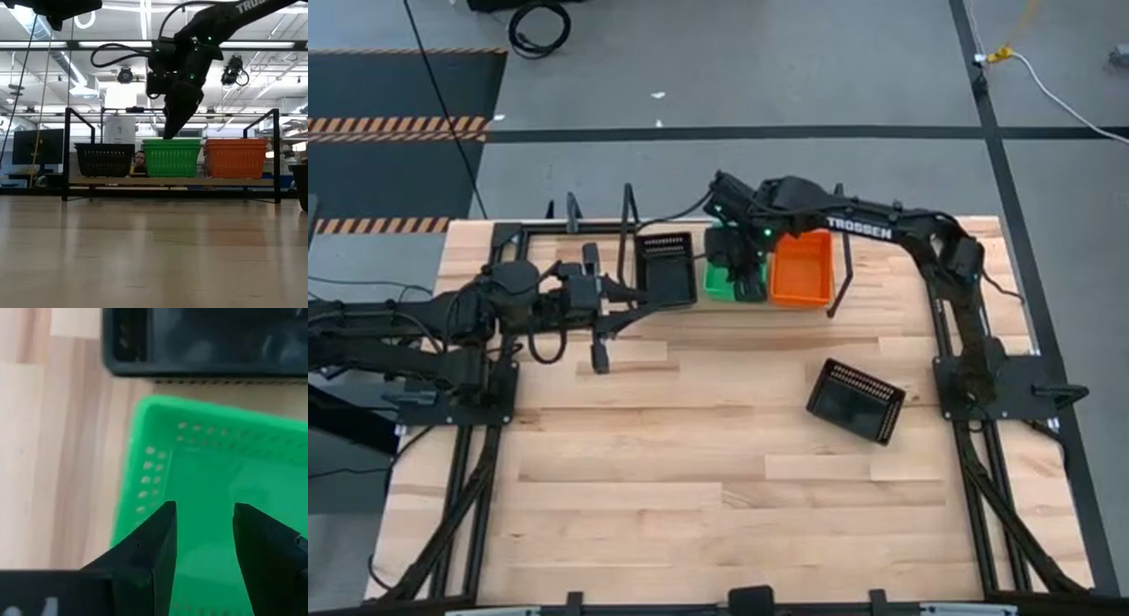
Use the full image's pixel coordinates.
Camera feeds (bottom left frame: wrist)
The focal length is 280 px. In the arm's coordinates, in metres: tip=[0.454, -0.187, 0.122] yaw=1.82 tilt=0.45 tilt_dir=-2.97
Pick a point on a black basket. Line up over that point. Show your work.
Black basket: at (270, 342)
Spot straight below the gripper: (189, 500)
Offset right in the picture ≈ 0.058 m
Offset up in the picture ≈ 0.120 m
Picture right, in the arm's axes = (cos(yaw), sin(yaw)) = (cos(1.82), sin(1.82)) = (-0.247, 0.969)
Picture up, in the arm's axes = (-sin(yaw), cos(yaw)) = (-0.969, -0.247)
Move = offset right * picture right + offset up * picture up = 0.058 * (-0.247, 0.969) + 0.120 * (-0.969, -0.247) = (-0.131, 0.027) m
Goal = tip + move = (0.454, -0.187) + (-0.131, 0.027) = (0.323, -0.160) m
Distance to move = sqrt((-0.131)^2 + 0.027^2) = 0.134 m
Lined up before the move (within 0.02 m)? 0.134 >= 0.02, so no
